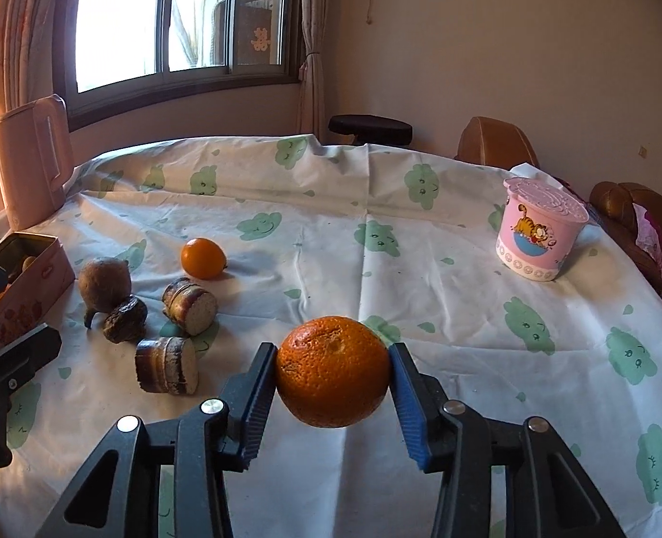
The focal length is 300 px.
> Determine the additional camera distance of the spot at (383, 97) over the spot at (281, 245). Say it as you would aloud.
One hundred eighty-two centimetres.
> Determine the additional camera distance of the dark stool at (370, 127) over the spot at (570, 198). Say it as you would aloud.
One hundred fifty-four centimetres.
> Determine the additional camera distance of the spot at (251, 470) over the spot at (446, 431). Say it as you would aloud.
Five centimetres.
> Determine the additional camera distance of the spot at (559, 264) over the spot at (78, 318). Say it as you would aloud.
Six centimetres.
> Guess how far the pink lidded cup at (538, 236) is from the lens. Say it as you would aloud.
Twenty-three centimetres.
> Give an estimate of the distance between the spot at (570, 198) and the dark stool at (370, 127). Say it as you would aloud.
One hundred seventy-six centimetres.
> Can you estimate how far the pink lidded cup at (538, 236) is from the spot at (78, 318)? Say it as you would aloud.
Forty-three centimetres.
